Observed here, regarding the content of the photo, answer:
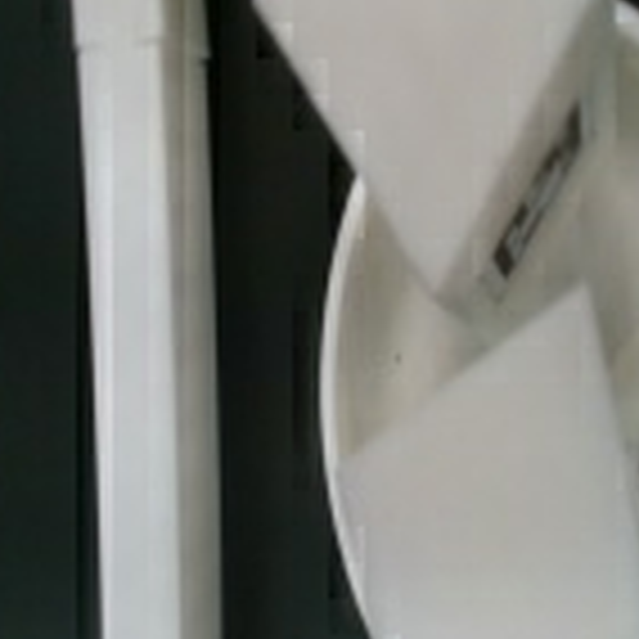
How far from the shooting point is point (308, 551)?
20.4cm

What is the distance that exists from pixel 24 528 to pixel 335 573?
9.5cm

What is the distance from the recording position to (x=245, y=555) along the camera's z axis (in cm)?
20.8

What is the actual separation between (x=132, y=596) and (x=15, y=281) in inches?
2.83

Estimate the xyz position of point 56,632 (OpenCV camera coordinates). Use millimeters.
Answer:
(-80, 54, 222)

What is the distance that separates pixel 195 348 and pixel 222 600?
1.77 inches

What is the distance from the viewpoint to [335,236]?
197mm

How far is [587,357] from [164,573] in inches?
4.79

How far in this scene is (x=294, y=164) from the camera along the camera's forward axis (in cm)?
19.8

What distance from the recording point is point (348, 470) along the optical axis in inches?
3.82

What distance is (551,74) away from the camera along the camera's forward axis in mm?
95

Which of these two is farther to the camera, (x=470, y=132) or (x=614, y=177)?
(x=614, y=177)

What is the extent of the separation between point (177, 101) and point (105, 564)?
0.068 metres

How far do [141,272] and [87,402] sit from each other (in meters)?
0.051

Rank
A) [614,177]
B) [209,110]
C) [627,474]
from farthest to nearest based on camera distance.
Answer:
[209,110] > [614,177] > [627,474]

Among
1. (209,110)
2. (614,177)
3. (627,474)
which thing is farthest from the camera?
(209,110)

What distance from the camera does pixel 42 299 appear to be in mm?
216

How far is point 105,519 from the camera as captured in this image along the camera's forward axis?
18.2cm

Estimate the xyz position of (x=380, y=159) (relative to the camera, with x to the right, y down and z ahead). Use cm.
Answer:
(0.9, -1.3, 10.0)

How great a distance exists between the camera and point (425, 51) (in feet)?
0.321

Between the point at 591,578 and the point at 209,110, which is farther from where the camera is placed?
the point at 209,110

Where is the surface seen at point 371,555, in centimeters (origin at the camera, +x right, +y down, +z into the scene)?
(0.7, 1.8, 9.6)

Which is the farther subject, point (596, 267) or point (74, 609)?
point (74, 609)
